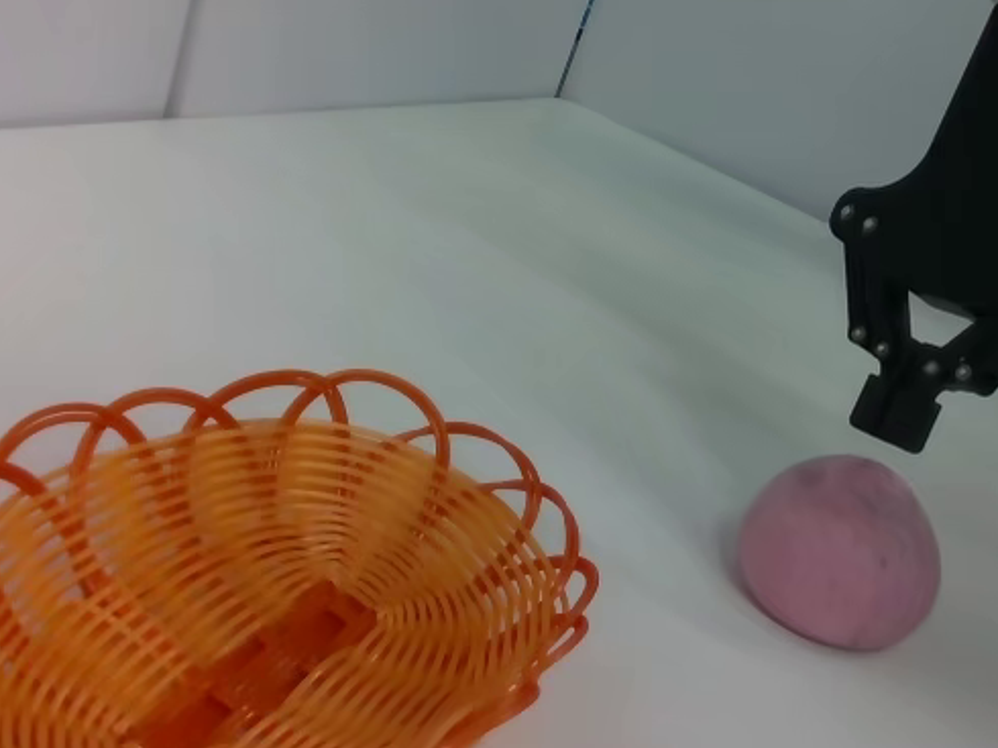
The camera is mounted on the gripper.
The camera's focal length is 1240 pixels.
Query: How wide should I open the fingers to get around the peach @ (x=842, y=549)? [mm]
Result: Roughly 64 mm.
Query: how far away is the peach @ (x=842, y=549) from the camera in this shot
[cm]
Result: About 38 cm from the camera.
